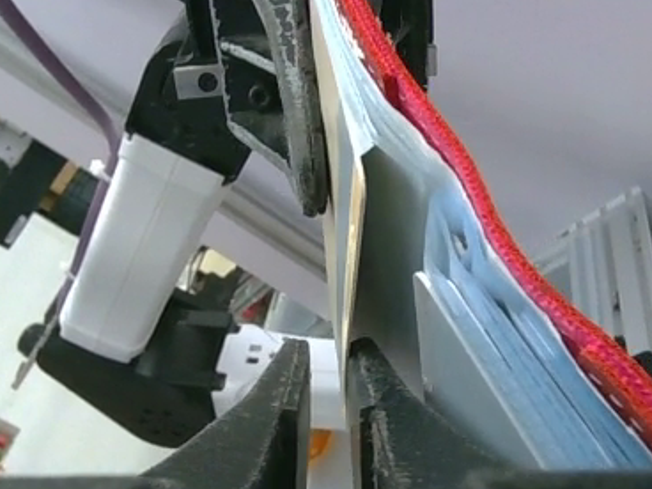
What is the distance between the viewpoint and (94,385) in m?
0.451

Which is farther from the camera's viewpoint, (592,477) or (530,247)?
(530,247)

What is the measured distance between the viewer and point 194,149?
348 millimetres

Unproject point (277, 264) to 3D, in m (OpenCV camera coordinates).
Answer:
(-0.057, 0.024, 0.814)

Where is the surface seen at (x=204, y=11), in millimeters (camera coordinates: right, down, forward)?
(-37, -71, 215)

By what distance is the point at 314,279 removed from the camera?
0.817 metres

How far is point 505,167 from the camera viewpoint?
27.51 inches

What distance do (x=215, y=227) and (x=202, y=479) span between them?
72.8 cm

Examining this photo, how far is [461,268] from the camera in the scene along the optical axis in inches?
4.34

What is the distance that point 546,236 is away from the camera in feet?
2.469

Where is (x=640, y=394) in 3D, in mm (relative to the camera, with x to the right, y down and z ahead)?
(40, 19, 86)

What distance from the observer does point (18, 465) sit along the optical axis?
2.494m

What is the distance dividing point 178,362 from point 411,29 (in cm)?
32.2

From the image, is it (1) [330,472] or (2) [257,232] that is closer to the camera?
(2) [257,232]

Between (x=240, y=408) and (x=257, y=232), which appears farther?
(x=257, y=232)

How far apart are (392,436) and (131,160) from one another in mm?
295

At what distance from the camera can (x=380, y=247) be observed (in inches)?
5.22

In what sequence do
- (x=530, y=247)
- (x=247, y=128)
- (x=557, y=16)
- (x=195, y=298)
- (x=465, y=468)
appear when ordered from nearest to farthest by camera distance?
(x=465, y=468) → (x=247, y=128) → (x=195, y=298) → (x=557, y=16) → (x=530, y=247)

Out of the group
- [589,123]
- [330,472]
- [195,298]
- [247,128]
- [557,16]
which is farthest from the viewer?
[330,472]

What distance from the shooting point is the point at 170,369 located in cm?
45.7

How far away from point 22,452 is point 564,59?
8.221 ft

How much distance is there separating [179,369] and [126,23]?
0.362 m
